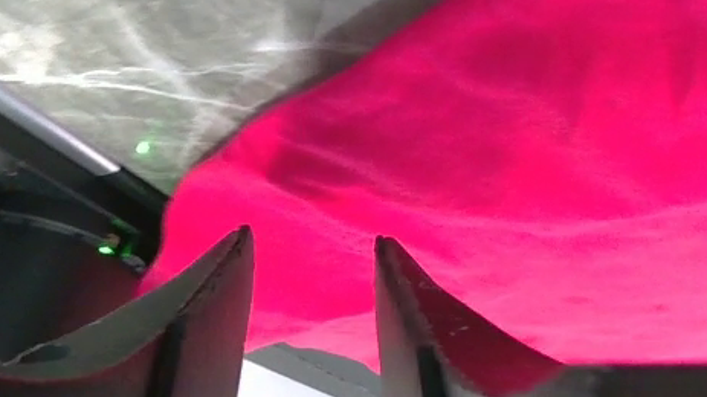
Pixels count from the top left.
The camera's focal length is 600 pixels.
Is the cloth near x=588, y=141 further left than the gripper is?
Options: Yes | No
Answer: No
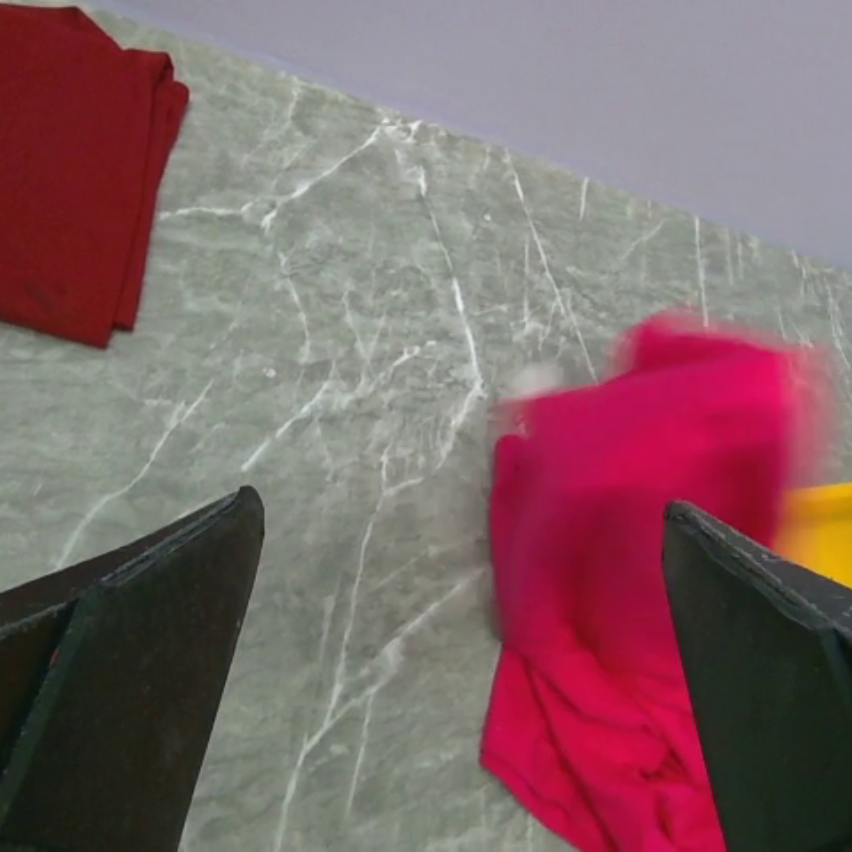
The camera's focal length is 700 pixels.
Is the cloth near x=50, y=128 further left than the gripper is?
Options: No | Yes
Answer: Yes
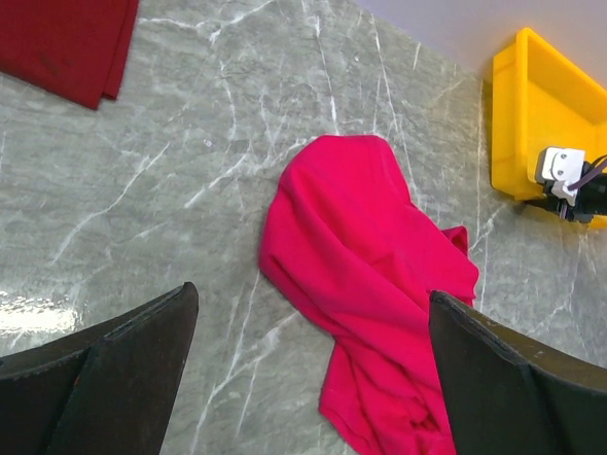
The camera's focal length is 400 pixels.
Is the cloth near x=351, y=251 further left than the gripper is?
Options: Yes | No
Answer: No
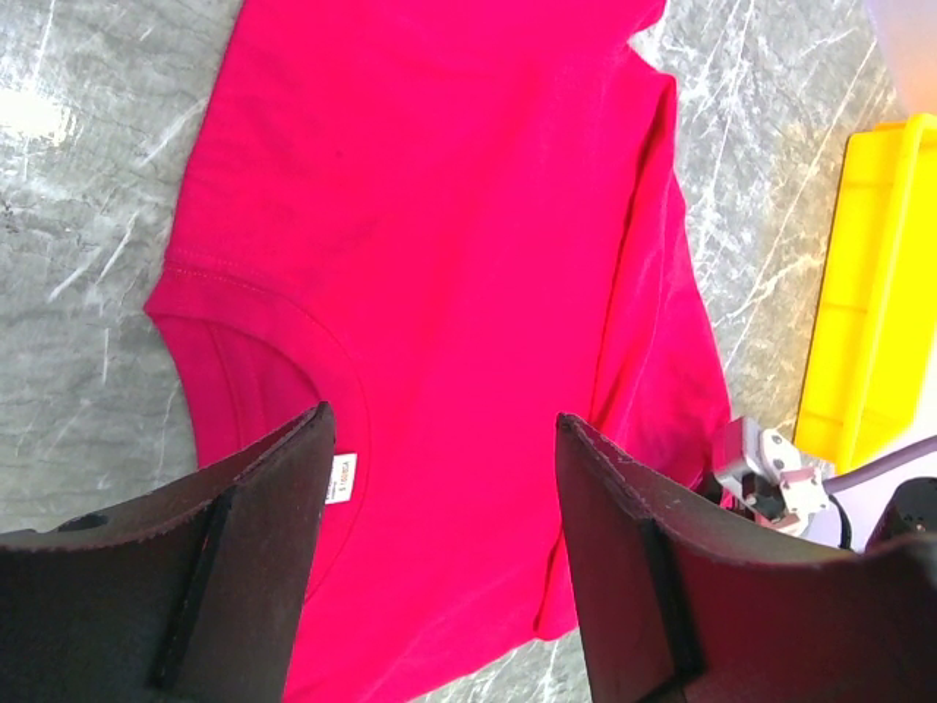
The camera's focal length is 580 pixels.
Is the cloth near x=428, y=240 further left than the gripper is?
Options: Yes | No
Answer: Yes
